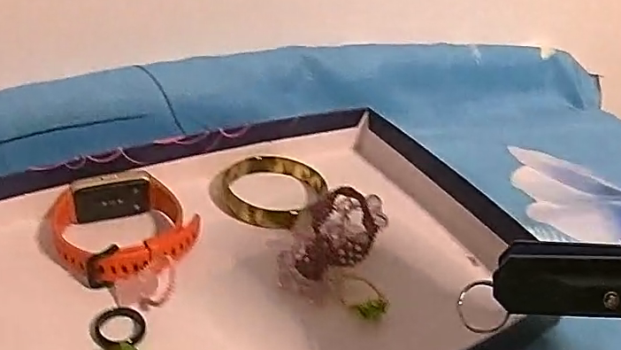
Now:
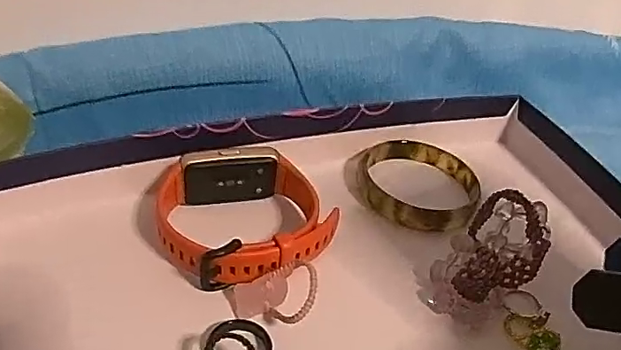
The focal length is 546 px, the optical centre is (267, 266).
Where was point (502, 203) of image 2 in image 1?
[341, 199]
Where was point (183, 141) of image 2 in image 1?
[72, 171]
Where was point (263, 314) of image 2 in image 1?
[139, 302]
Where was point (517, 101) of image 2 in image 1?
[366, 113]
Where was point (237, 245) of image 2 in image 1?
[115, 249]
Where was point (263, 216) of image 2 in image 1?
[140, 228]
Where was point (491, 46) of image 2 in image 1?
[349, 66]
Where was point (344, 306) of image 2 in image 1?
[205, 292]
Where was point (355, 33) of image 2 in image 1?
[221, 67]
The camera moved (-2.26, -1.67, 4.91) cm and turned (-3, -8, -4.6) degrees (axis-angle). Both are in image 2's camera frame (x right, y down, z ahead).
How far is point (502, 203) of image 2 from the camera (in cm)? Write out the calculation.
Match in image 1: (341, 199)
Lens distortion: too large to triangulate
Estimated depth ≈ 21.8 cm
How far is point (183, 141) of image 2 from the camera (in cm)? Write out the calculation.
Match in image 1: (72, 171)
Lens distortion: too large to triangulate
Estimated depth ≈ 23.3 cm
